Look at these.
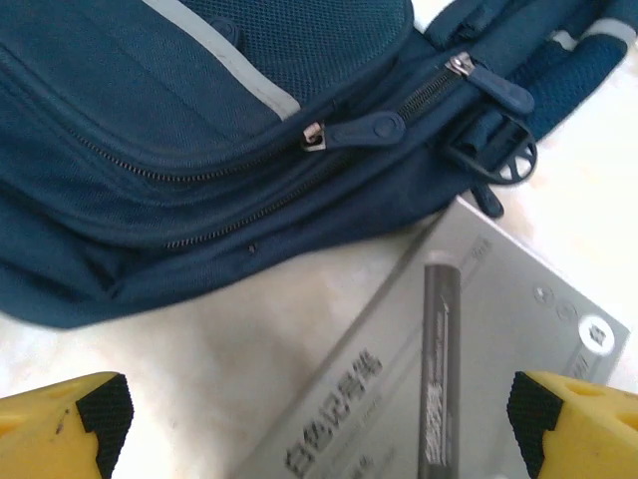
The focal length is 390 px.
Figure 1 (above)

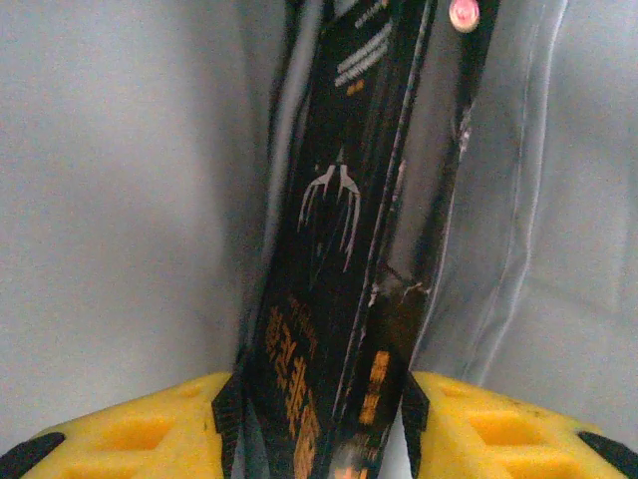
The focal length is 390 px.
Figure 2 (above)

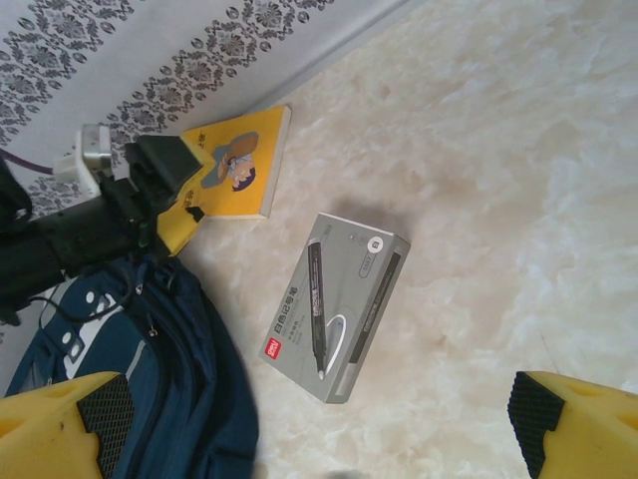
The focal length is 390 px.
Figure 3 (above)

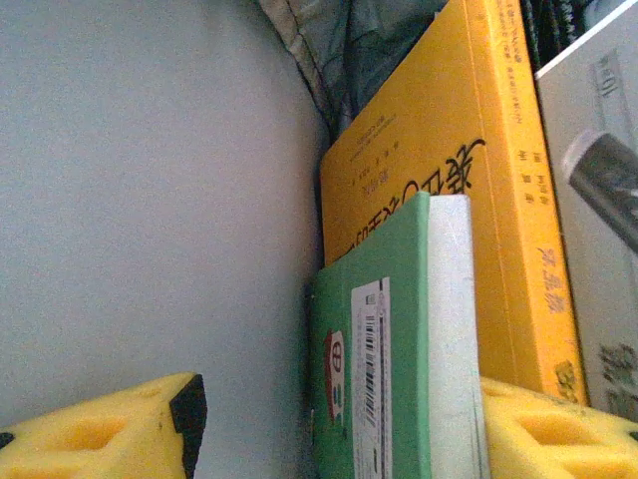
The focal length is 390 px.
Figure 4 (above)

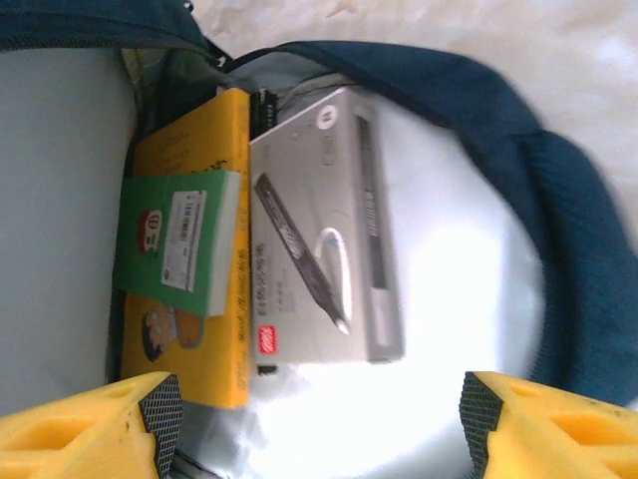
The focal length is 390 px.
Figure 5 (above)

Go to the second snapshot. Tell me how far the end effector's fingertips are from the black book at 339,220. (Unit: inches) about 1.6 inches
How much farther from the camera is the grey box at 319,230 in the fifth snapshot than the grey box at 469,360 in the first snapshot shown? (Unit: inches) 3.3 inches
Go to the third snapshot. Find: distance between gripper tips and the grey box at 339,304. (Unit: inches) about 9.2 inches
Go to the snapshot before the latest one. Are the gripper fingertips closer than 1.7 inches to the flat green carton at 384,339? yes
